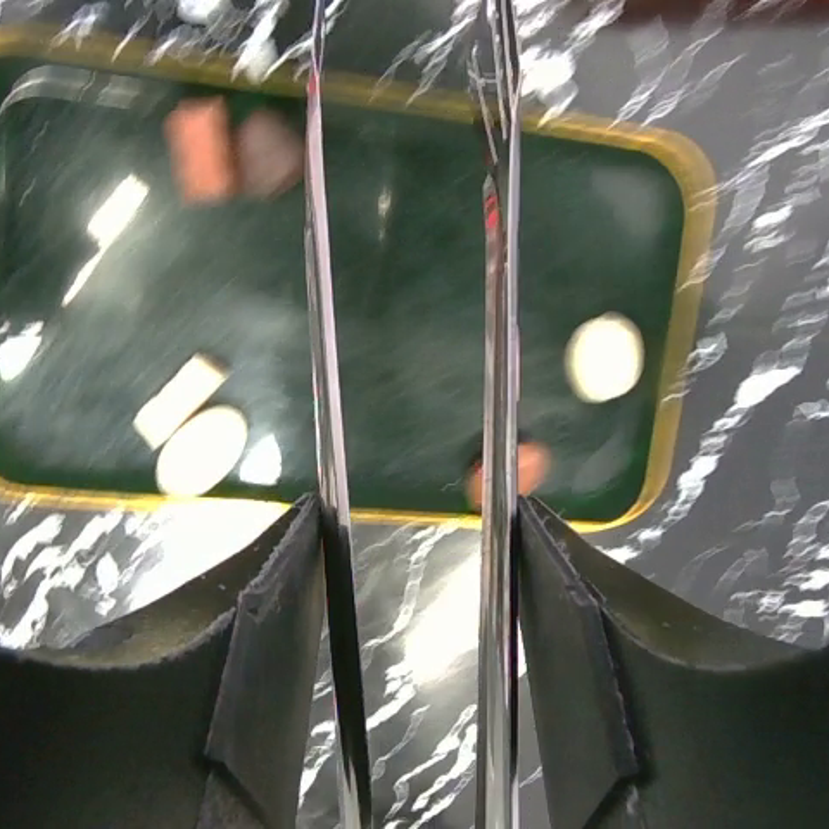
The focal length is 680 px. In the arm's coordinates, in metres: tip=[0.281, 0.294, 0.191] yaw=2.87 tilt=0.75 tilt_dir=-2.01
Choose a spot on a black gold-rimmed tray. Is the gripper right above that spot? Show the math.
Black gold-rimmed tray: at (52, 121)
Where the gripper would land: (365, 415)
Gap right in the image ≈ -0.126 m
Gap up in the image ≈ 0.126 m
Image right, in the arm's axes = (cos(yaw), sin(yaw)) = (cos(2.87), sin(2.87)) = (-0.963, 0.268)
Image up, in the arm's axes = (-sin(yaw), cos(yaw)) = (-0.268, -0.963)
Move = gap right · image right + gap up · image up = -0.126 · (-0.963, 0.268) + 0.126 · (-0.268, -0.963) = (0.088, -0.155) m
Goal = tip + move = (0.281, 0.294) + (0.088, -0.155) = (0.369, 0.139) m
Distance to move = √(0.088² + (-0.155)²) = 0.178 m
Lined up (within 0.02 m)? 0.178 ≥ 0.02, so no
